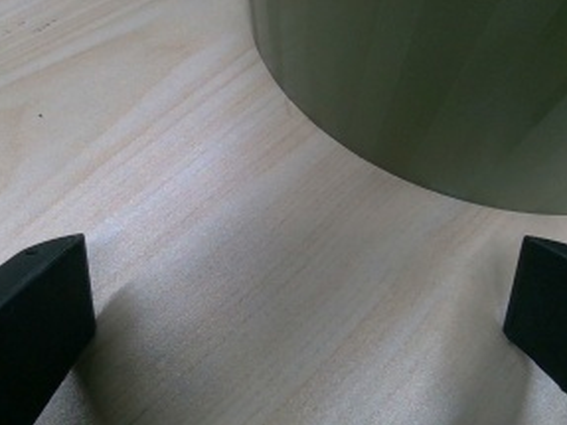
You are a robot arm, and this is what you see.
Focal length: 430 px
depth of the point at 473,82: approx. 8.0 centimeters
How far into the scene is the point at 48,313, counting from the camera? approx. 6.7 centimeters
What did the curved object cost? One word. Unknown
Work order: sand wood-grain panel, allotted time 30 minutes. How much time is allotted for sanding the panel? The allotted time is 30 minutes.
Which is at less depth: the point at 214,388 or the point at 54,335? the point at 54,335
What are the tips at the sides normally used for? Gripping and holding objects.
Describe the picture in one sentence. A dark green, curved-sided object sits on a pale wood-grain surface, with two black gripper tips at the left and right edges.
